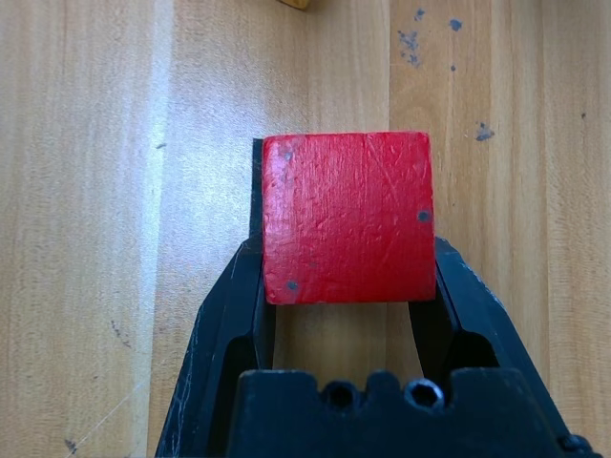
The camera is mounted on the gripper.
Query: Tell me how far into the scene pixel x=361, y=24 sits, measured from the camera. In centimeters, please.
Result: 14.0 centimeters
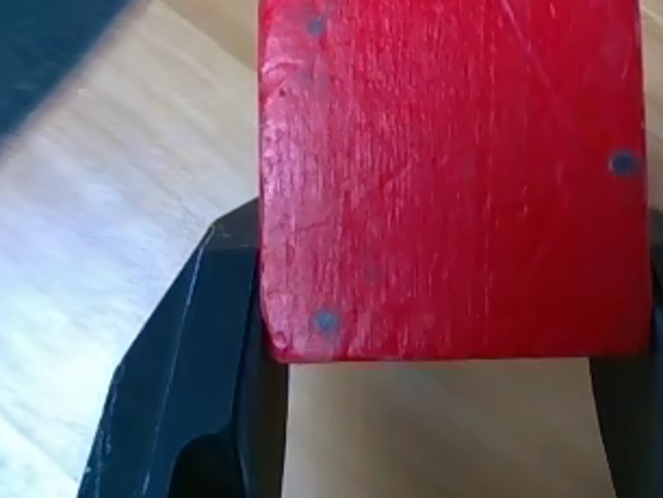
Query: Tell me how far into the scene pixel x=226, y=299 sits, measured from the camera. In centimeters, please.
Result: 9.5 centimeters
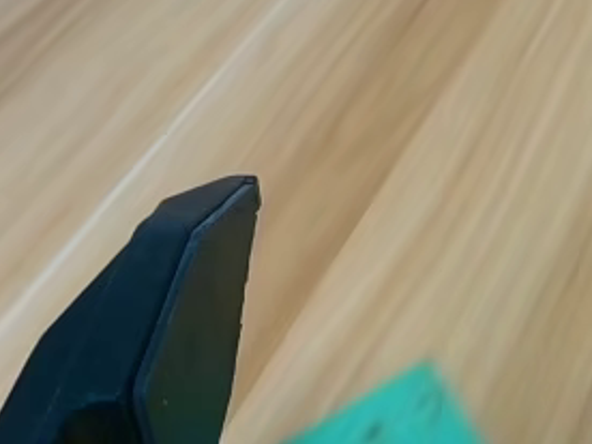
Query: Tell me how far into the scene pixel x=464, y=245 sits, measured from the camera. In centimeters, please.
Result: 23.0 centimeters
